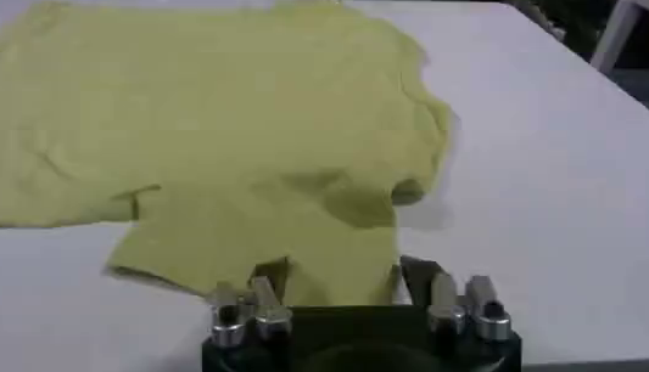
In the real scene, the surface at (74, 106) and the t-shirt located at (213, 127) are separated by 13.2 cm, point to point.
Seen from the camera, the t-shirt located at (213, 127) lies at a depth of 33.7 cm.
When the surface at (157, 60) and the surface at (585, 358) are compared by camera distance, the farther is the surface at (157, 60).
The surface at (531, 157) has a depth from the camera of 32.1 cm.
The distance from the surface at (527, 74) to the surface at (113, 44) is 47.2 cm.
In the real scene, the surface at (157, 60) and the surface at (531, 157) are separated by 38.1 cm, point to point.
